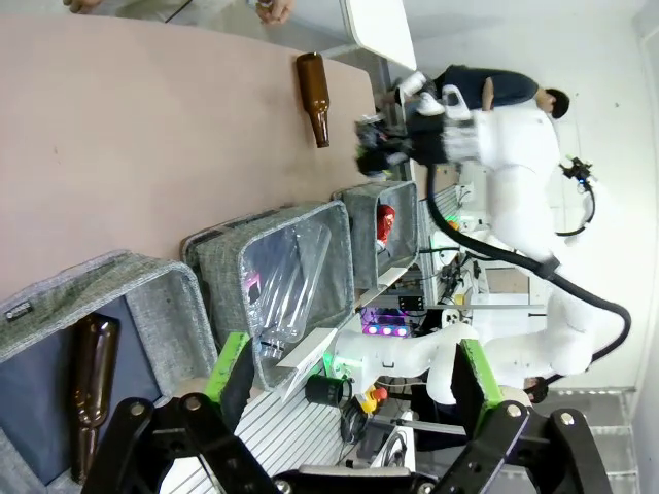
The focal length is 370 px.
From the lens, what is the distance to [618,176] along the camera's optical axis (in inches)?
90.06

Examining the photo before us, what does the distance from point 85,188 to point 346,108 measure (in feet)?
2.188

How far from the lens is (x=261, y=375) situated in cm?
47.4

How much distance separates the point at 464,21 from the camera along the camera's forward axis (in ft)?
8.370

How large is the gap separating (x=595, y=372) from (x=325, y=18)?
368.8 cm

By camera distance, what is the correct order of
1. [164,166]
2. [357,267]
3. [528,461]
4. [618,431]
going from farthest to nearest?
[618,431], [357,267], [164,166], [528,461]

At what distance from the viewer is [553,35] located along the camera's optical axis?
221.7 centimetres

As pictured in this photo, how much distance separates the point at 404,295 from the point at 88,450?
2.054 metres

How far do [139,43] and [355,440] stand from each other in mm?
1222

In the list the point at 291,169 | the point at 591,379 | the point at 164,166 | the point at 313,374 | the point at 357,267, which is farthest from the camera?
the point at 591,379

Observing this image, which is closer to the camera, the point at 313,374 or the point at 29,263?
the point at 29,263

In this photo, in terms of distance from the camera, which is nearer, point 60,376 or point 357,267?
point 60,376

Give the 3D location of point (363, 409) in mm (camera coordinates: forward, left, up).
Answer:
(1111, -110, -496)

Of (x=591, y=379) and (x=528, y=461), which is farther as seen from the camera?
(x=591, y=379)

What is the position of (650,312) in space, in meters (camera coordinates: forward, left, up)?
(2.361, -2.798, -0.522)

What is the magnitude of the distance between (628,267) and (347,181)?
114.23 inches

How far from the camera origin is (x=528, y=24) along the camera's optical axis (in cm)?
228.6

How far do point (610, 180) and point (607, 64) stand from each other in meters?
0.940

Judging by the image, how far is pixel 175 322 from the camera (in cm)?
40.0

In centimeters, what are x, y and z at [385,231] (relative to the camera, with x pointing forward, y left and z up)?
(93.6, -14.2, 5.4)

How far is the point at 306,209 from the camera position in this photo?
58.6 cm

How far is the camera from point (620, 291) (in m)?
2.483

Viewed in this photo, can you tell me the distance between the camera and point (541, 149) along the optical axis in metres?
0.494
